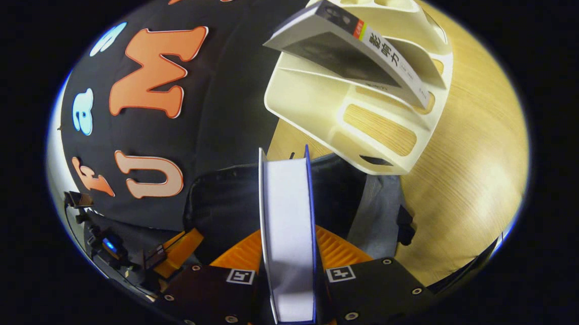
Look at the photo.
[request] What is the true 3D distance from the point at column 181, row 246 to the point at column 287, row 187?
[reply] 181 mm.
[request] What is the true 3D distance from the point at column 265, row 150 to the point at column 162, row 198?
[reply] 522 mm.
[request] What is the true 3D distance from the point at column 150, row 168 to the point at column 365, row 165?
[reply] 668 mm.
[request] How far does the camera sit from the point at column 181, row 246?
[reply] 151 mm.
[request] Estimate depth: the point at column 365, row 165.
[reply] 179 mm.
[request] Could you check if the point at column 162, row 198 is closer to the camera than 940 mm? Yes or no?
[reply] Yes.
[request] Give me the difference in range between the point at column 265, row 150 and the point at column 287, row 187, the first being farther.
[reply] 609 mm.
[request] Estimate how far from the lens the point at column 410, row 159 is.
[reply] 212 mm.
